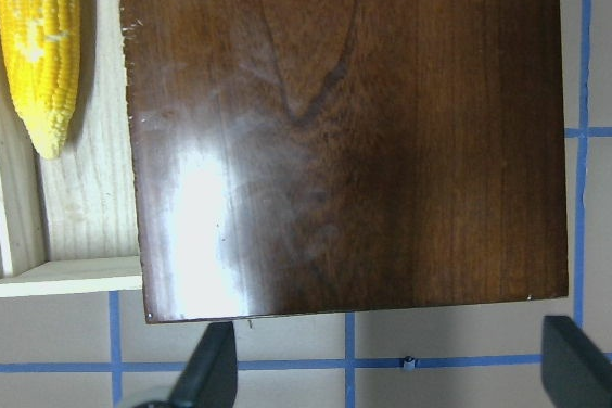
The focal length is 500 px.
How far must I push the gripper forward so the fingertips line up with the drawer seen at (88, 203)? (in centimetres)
About 23 centimetres along the axis.
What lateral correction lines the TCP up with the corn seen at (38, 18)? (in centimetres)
22 centimetres left, approximately.
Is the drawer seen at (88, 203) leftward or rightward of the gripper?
Looks like left.
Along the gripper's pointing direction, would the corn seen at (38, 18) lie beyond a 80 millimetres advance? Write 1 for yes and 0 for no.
1
